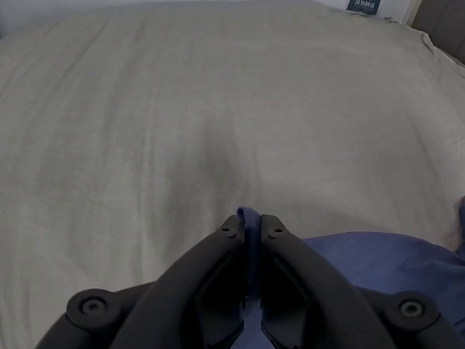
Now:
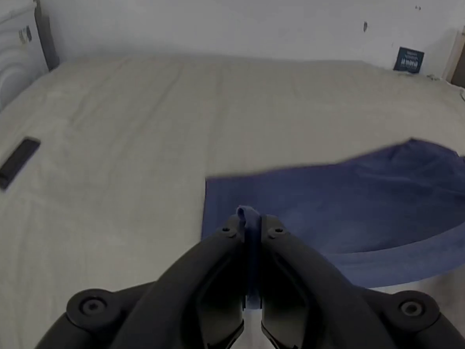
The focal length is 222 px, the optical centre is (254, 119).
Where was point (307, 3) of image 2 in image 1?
out of view
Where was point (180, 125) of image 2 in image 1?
[92, 80]
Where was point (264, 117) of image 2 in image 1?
[181, 60]
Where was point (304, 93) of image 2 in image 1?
[234, 32]
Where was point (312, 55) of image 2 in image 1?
out of view
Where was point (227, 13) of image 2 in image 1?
out of view
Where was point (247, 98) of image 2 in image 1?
[167, 42]
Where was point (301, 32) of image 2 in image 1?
out of view
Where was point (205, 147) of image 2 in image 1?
[111, 100]
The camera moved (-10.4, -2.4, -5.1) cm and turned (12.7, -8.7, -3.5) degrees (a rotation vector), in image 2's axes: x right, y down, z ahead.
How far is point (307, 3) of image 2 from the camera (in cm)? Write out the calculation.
In image 1: out of view, so can't triangulate
Depth by eye ≈ 82.8 cm
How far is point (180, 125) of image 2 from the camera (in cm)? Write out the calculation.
In image 1: (92, 80)
Lens distortion: too large to triangulate
Depth by eye ≈ 48.6 cm
